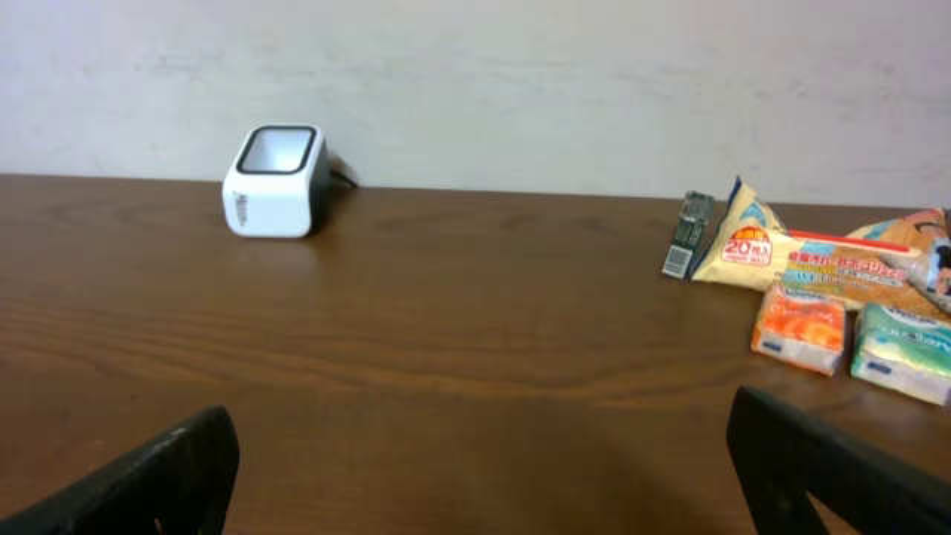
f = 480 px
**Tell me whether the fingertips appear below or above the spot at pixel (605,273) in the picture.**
below

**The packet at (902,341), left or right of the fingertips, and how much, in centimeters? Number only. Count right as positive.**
+29.8

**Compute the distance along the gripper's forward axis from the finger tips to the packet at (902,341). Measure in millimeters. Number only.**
210

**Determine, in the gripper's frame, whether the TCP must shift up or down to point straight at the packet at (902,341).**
down

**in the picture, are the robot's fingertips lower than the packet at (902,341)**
yes

